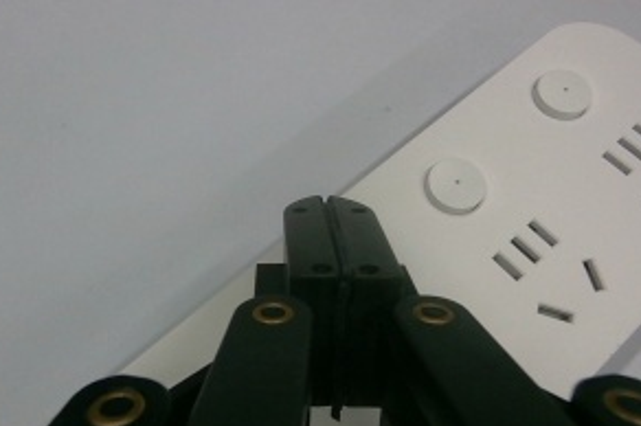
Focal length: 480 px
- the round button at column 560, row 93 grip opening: 15 millimeters
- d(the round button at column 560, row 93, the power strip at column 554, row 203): 32 millimeters
